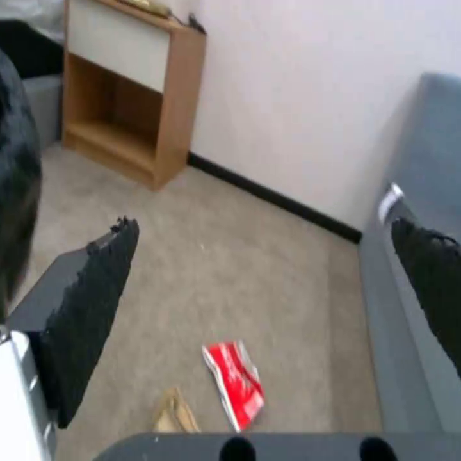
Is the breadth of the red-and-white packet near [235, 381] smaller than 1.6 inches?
No

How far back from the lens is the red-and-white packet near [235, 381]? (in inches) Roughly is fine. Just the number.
25

